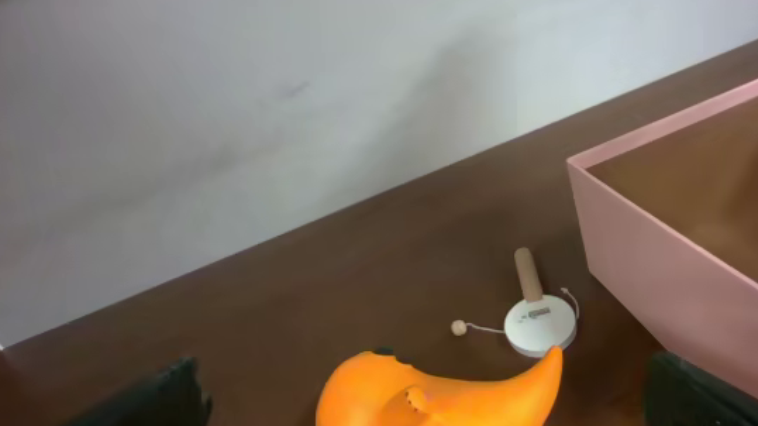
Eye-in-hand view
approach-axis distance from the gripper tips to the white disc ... 18.7cm
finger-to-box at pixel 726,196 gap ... 35.1cm
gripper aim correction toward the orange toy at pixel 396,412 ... 1.6cm left and 12.2cm down
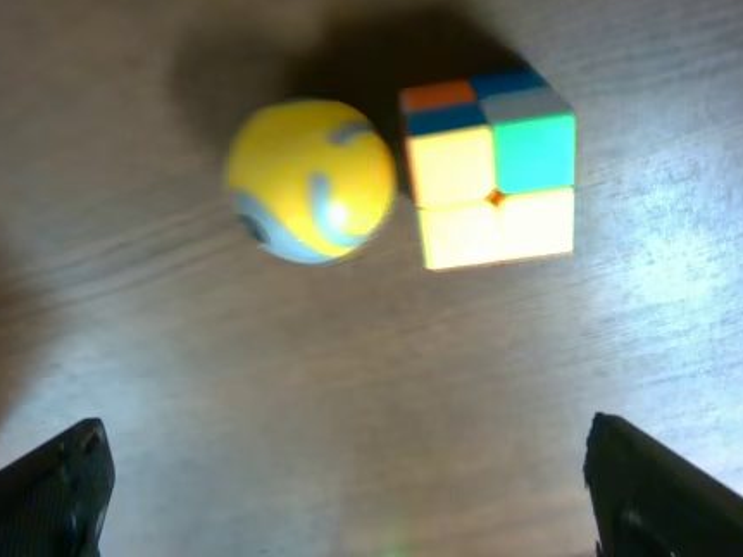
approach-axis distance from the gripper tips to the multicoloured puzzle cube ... 9.1cm
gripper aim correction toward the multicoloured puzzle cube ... 4.6cm right and 3.0cm up
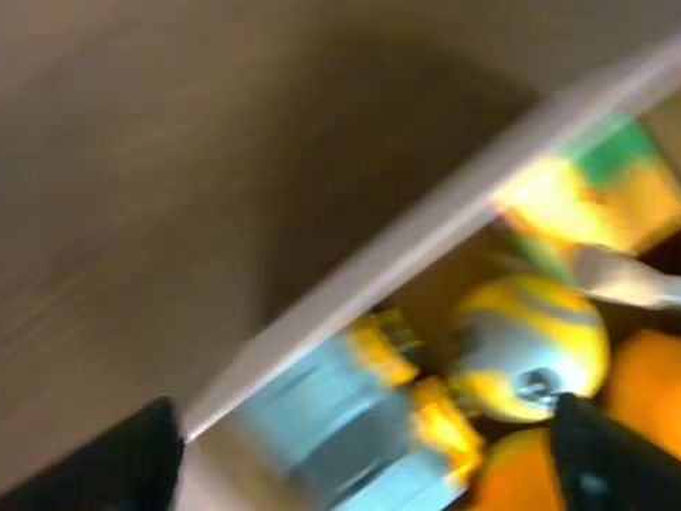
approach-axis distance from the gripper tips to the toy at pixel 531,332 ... 7.2cm
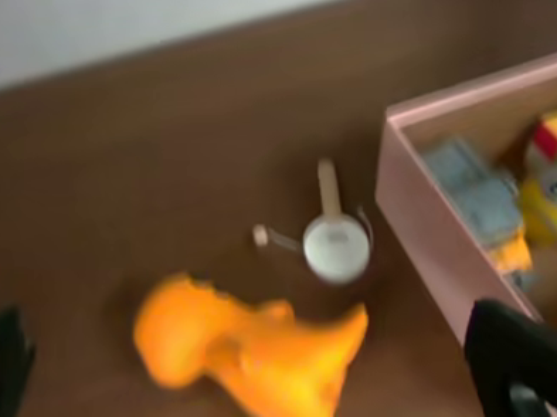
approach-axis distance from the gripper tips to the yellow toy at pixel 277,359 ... 11.3cm
